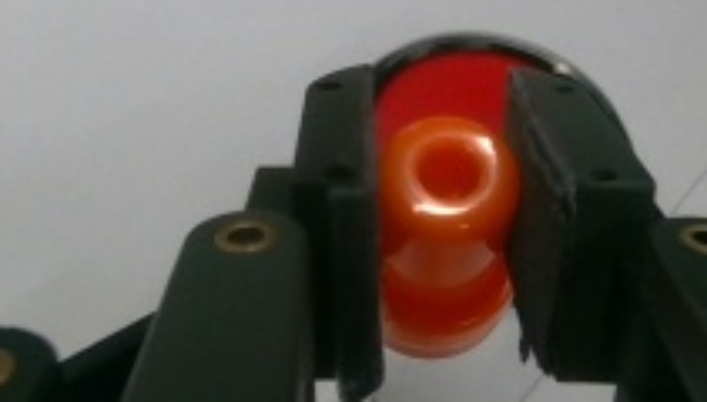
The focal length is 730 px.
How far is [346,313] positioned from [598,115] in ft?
0.142

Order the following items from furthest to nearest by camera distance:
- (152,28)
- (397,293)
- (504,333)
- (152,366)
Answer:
(152,28) > (504,333) > (397,293) > (152,366)

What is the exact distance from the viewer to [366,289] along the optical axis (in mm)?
85

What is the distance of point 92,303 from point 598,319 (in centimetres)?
10.1

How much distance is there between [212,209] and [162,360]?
102mm

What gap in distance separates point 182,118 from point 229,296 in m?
0.114

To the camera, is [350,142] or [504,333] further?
[504,333]

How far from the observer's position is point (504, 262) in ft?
0.342

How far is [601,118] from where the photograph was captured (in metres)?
0.096

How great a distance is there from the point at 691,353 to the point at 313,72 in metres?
0.138

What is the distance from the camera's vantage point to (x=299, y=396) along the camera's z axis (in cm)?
6.1

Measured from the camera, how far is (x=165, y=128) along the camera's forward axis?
0.569 feet

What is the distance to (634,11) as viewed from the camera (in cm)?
21.5

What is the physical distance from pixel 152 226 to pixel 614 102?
0.402ft

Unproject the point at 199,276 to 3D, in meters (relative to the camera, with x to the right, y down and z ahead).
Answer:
(-0.015, 0.007, 0.072)

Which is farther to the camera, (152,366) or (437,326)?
(437,326)

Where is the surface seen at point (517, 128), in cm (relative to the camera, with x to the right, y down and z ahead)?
(2.3, -1.0, 10.1)

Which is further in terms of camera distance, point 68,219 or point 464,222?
point 68,219

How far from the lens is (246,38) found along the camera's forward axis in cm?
19.4

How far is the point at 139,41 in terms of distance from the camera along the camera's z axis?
0.620 ft

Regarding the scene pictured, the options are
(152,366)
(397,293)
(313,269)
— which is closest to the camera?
(152,366)

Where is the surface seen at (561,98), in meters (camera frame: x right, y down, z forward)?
(0.029, -0.014, 0.102)

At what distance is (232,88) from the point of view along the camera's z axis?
0.183 m
